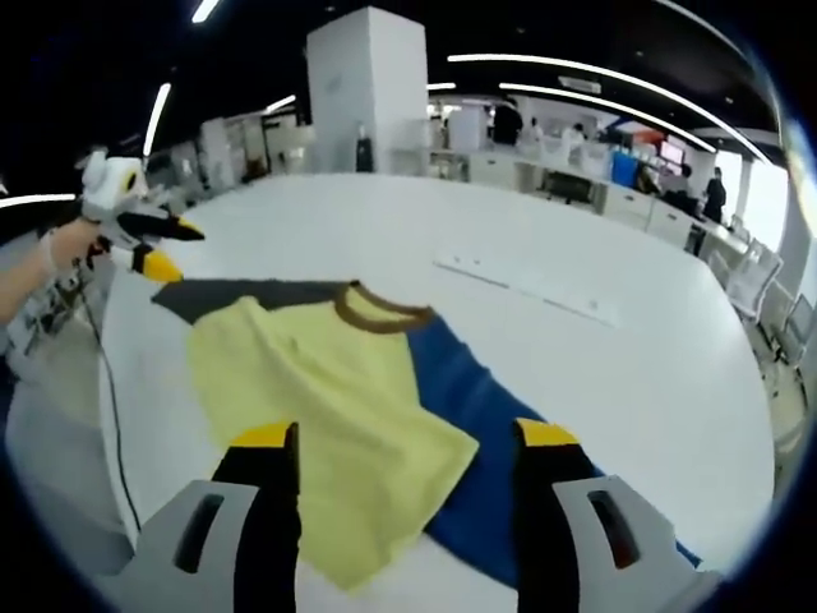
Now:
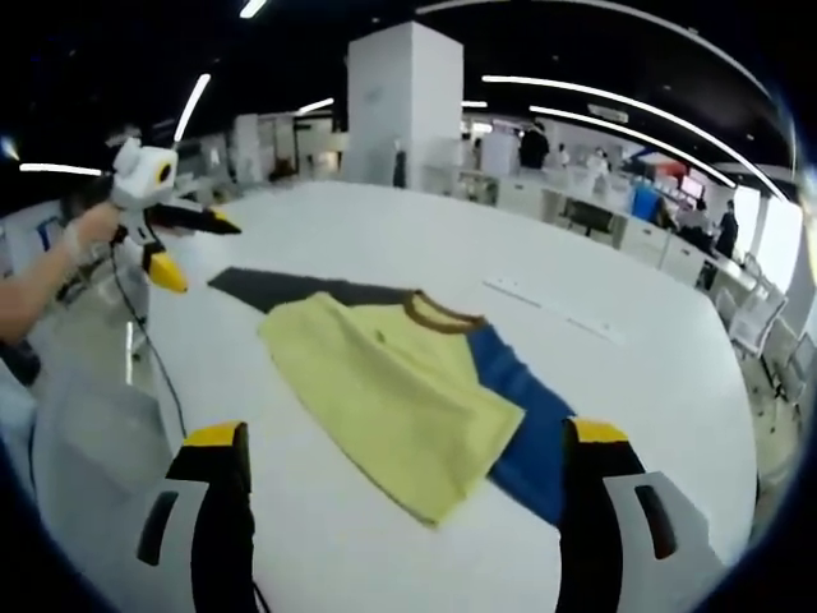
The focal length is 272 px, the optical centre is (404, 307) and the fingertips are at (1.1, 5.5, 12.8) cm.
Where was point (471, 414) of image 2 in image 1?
[398, 450]
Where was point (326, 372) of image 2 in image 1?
[237, 392]
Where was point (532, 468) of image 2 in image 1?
[484, 518]
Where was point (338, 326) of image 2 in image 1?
[253, 335]
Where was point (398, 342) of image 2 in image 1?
[314, 351]
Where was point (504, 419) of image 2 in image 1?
[449, 457]
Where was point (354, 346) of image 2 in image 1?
[265, 360]
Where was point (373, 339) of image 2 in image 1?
[283, 349]
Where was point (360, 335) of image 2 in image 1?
[269, 345]
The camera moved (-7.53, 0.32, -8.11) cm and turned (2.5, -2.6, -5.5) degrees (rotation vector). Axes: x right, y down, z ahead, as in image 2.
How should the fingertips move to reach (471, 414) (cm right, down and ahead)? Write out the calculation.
In image 1: (398, 450)
Lens distortion: too large to triangulate
Depth by eye: about 25.2 cm
Right of the camera: about 6.7 cm
Down from the camera: about 10.7 cm
Offset = (right, down, depth) - fingertips = (6.7, 10.7, 25.2) - (1.1, 5.5, 12.8) = (5.6, 5.2, 12.4) cm
Between the fingers? no
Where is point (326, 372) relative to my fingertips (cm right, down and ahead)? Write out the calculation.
In image 1: (237, 392)
Lens distortion: too large to triangulate
Depth by eye: about 32.4 cm
Right of the camera: about -9.8 cm
Down from the camera: about 8.1 cm
Offset = (right, down, depth) - fingertips = (-9.8, 8.1, 32.4) - (1.1, 5.5, 12.8) = (-10.9, 2.6, 19.6) cm
Between the fingers? no
